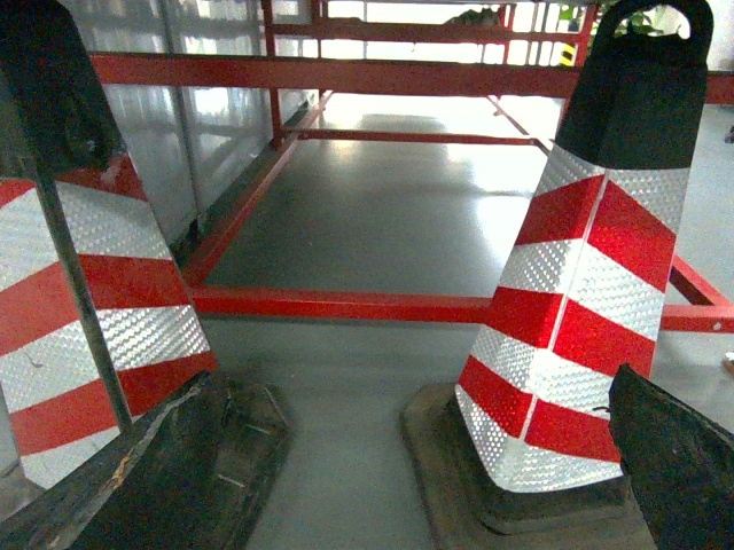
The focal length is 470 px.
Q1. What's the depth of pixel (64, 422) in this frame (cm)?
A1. 49.5 centimetres

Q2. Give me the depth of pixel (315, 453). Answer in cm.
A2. 74.8 centimetres

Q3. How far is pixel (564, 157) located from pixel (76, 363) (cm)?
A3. 53.8 centimetres

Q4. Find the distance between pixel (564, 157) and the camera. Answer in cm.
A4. 48.5 centimetres

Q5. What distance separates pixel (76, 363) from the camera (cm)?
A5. 45.7 centimetres

